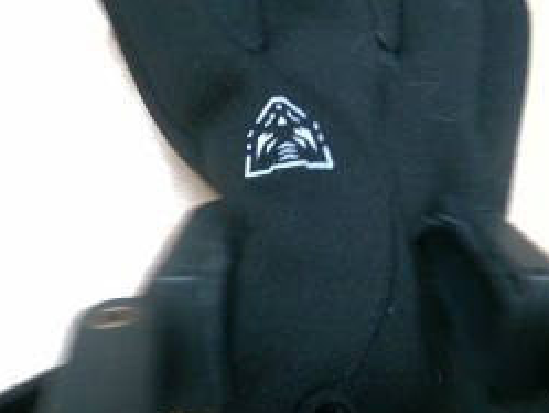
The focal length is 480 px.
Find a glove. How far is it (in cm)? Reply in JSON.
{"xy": [331, 89], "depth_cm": 11.1}
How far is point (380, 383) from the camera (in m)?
0.09
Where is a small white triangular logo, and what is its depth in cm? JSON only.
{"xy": [285, 142], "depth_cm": 10.3}
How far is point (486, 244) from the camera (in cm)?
8.8
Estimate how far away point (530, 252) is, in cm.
8.4
